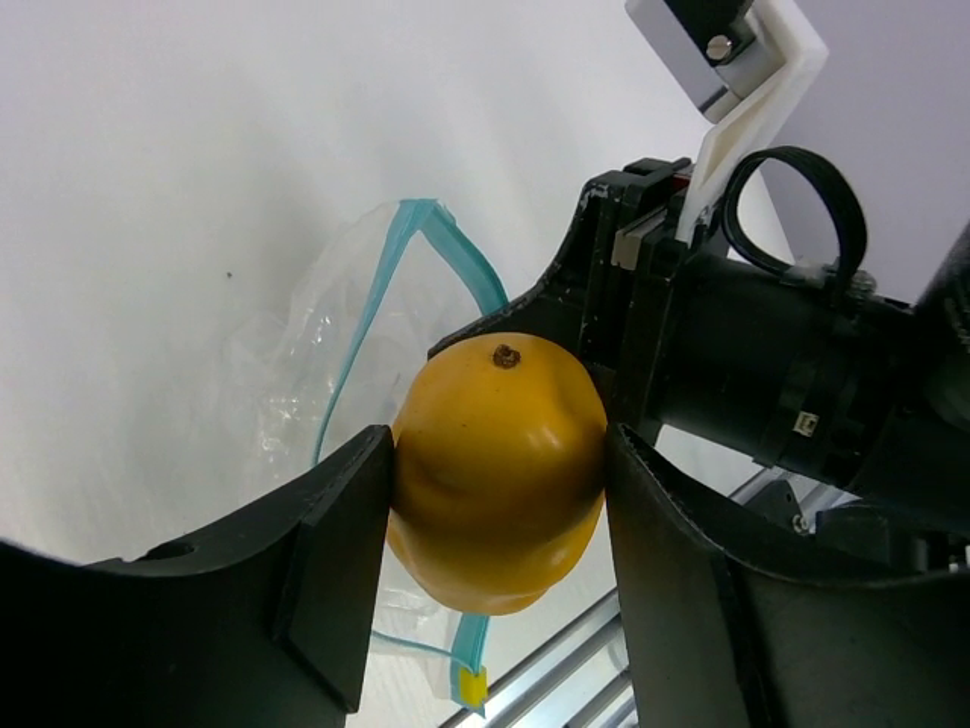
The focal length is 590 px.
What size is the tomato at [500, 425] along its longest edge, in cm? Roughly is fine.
7 cm

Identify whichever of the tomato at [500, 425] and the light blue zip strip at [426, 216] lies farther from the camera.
the light blue zip strip

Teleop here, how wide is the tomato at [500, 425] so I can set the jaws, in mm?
47 mm

